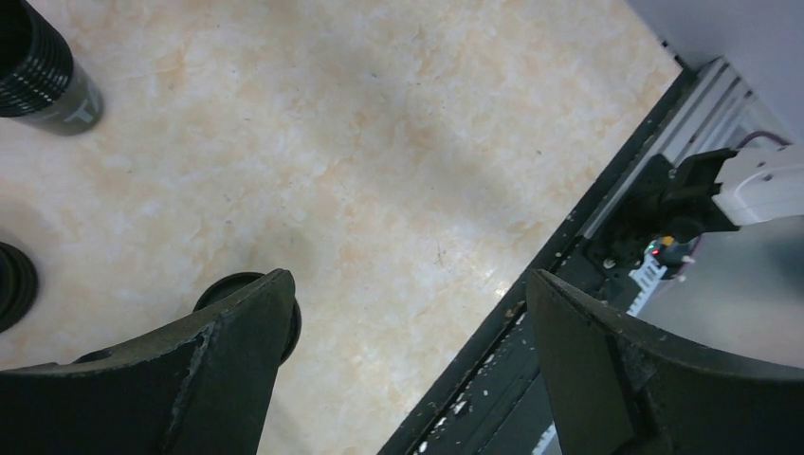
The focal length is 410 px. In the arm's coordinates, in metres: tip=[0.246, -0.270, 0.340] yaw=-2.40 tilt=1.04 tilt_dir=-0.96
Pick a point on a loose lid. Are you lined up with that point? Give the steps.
Loose lid: at (9, 284)
Going straight down, the gripper lands at: (344, 289)
Offset right in the image ~ -0.285 m
Offset up in the image ~ 0.002 m
Image right, in the arm's axes = (cos(yaw), sin(yaw)) = (cos(-2.40), sin(-2.40)) = (-0.737, -0.675)
Image up, in the arm's axes = (-sin(yaw), cos(yaw)) = (0.675, -0.737)
Move = offset right * image right + offset up * image up = -0.285 * (-0.737, -0.675) + 0.002 * (0.675, -0.737) = (0.211, 0.191) m
Target = tip + move = (0.246, -0.270) + (0.211, 0.191) = (0.457, -0.079) m
Distance to move = sqrt(0.211**2 + 0.191**2) = 0.285 m
Lined up (within 0.02 m)? 0.285 >= 0.02, so no
